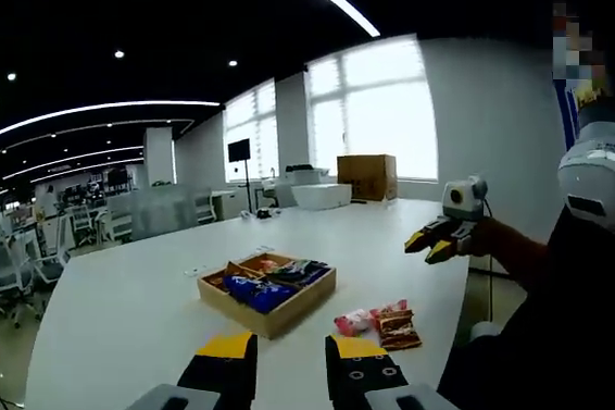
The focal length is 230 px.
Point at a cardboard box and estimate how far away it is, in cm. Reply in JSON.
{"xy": [373, 177], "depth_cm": 175.9}
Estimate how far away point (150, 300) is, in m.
0.42
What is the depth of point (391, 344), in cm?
27.0
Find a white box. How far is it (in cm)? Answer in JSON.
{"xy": [310, 196], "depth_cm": 145.9}
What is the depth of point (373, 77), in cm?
215.1
